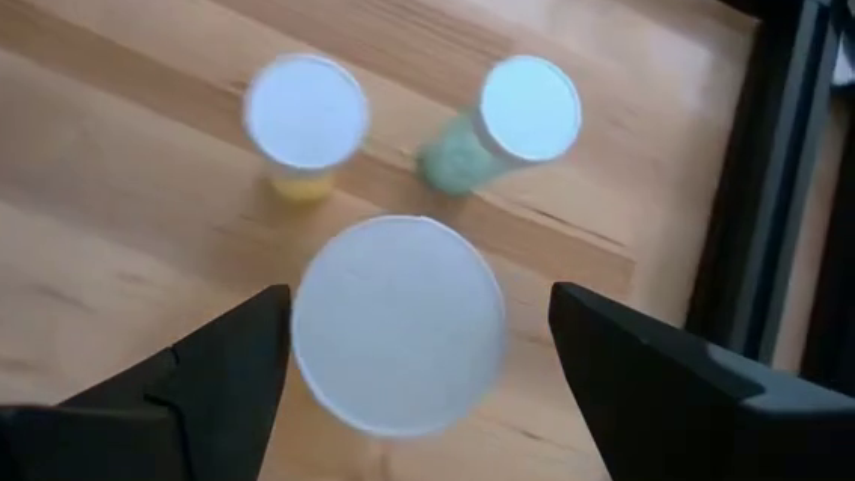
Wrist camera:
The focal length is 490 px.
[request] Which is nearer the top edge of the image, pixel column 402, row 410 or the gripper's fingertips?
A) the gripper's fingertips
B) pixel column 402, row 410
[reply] A) the gripper's fingertips
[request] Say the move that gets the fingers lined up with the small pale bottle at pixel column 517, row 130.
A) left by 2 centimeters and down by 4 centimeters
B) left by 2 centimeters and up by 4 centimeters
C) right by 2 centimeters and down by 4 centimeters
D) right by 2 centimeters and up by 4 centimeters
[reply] D) right by 2 centimeters and up by 4 centimeters
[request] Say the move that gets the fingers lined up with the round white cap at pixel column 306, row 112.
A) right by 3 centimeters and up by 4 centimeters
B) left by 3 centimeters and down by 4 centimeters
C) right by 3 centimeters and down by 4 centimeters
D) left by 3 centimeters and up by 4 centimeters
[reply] D) left by 3 centimeters and up by 4 centimeters
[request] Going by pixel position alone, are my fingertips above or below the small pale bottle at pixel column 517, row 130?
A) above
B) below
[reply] B) below
